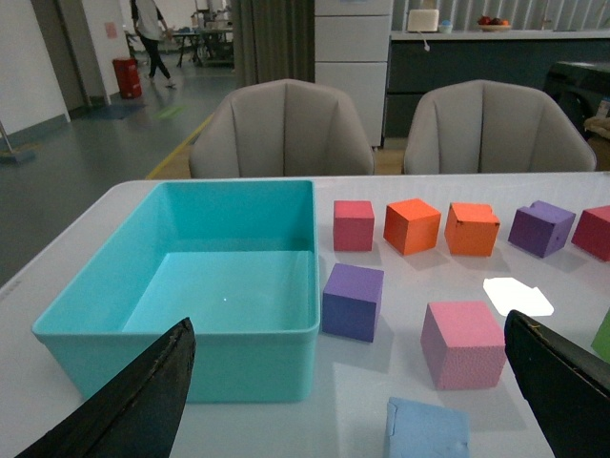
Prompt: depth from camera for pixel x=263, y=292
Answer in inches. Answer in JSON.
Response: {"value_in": 19.9}

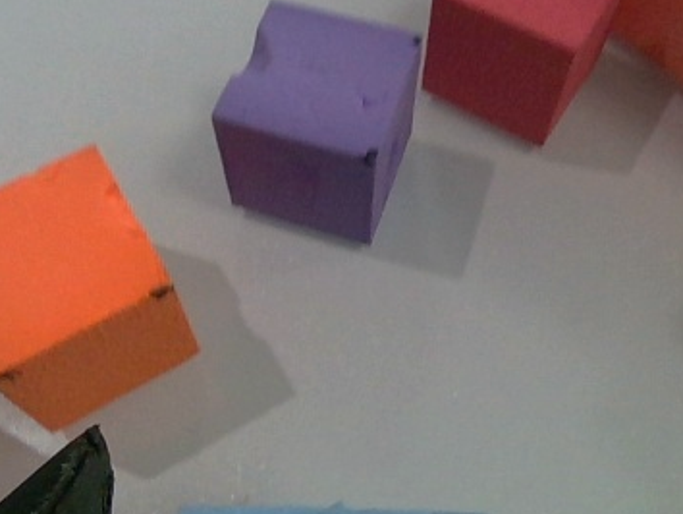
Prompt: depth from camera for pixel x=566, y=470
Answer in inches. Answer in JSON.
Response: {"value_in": 10.6}

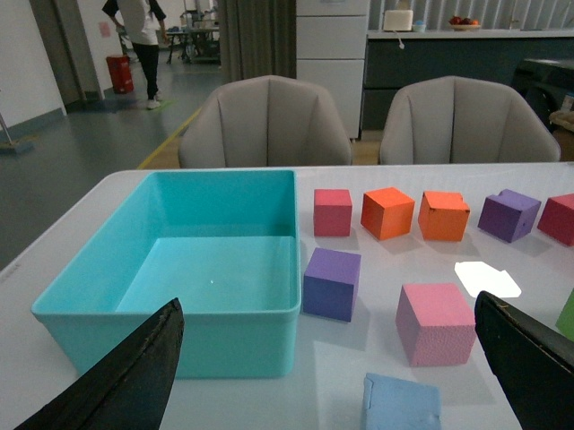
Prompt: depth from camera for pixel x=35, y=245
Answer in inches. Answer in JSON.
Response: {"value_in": 22.9}

